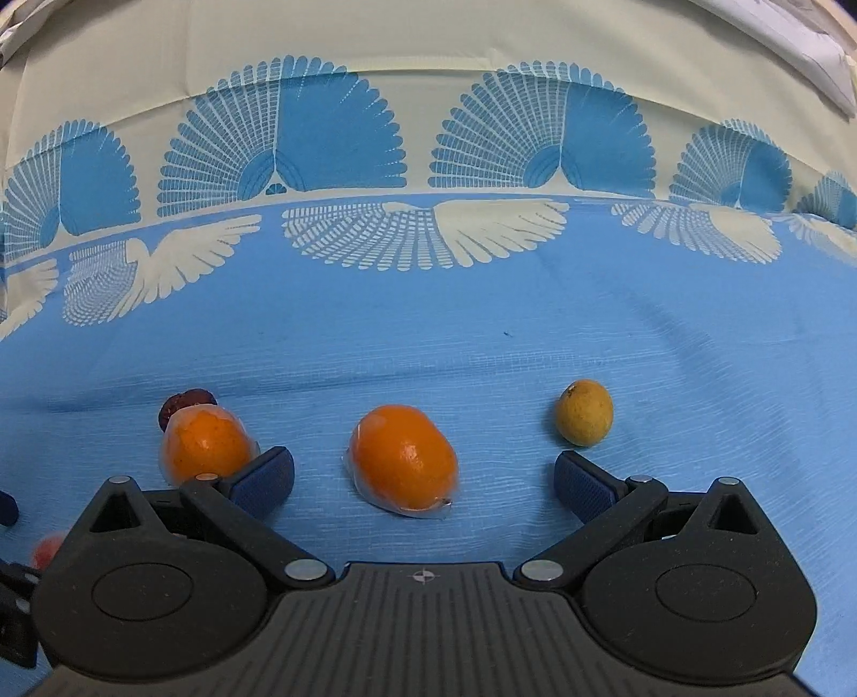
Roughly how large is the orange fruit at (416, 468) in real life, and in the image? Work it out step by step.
Actual size: about 4.0 cm
Opposite edges: (361, 420), (449, 497)
Apparent size = sqrt((449 - 361)^2 + (497 - 420)^2) = 117 px
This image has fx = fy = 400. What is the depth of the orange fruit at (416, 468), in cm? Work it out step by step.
Depth = focal length * actual size / apparent size = 400 * 4.0 / 117 = 13.7 cm
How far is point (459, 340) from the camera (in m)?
0.208
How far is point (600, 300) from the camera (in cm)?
23.1
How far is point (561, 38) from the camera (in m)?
0.308
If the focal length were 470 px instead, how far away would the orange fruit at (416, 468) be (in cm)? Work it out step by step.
Depth = focal length * actual size / apparent size = 470 * 4.0 / 117 = 16.1 cm
